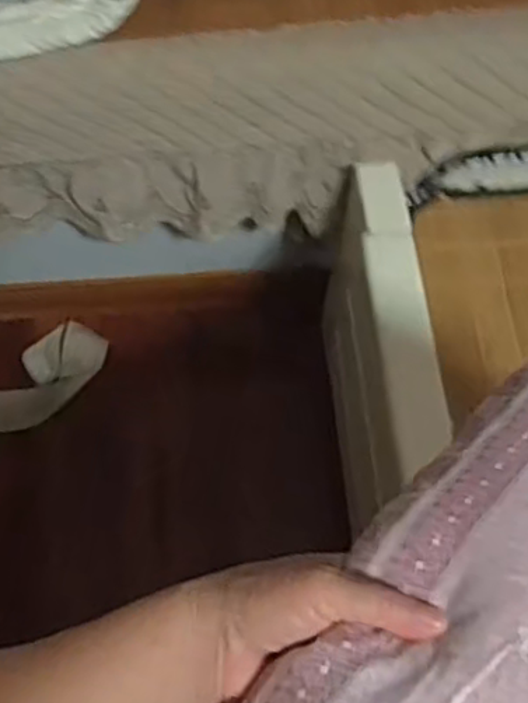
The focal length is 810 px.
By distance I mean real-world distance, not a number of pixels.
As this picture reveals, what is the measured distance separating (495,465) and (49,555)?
1085 millimetres

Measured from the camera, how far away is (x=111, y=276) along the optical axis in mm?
1347

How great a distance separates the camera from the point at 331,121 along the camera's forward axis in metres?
0.923

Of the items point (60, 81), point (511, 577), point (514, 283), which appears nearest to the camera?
point (511, 577)

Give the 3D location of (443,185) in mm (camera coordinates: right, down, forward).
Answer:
(223, -210, 1029)

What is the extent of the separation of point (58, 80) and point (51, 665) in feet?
2.009

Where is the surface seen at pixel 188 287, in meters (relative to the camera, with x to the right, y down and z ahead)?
(-0.125, -0.106, 1.326)

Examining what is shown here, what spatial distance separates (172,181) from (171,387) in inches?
17.53

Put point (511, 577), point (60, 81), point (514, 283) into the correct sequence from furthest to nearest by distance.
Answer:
point (514, 283) → point (60, 81) → point (511, 577)

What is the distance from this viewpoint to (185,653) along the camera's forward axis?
418 millimetres

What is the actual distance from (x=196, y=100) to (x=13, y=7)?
8.55 inches

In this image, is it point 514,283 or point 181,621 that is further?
point 514,283

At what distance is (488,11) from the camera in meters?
0.804

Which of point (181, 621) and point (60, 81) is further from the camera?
point (60, 81)

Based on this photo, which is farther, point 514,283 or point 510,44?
point 514,283

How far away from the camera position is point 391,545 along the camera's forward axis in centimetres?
44.5

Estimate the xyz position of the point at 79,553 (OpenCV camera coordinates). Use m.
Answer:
(-0.313, 0.334, 1.401)

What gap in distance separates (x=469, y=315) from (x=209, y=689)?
0.700m

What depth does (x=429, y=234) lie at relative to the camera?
102.8 centimetres

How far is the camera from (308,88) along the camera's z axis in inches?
34.22

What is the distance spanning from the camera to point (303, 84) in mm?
863

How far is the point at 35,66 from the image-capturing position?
0.795 meters
